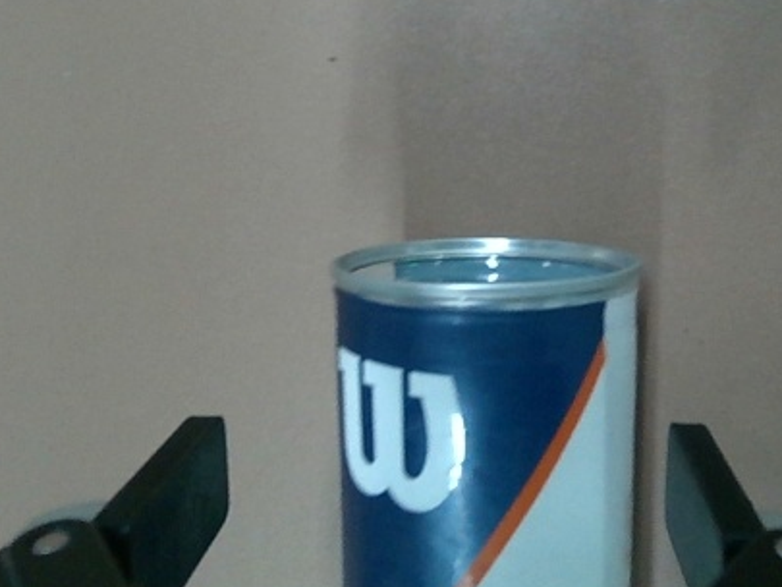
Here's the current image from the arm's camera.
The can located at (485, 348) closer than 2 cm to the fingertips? no
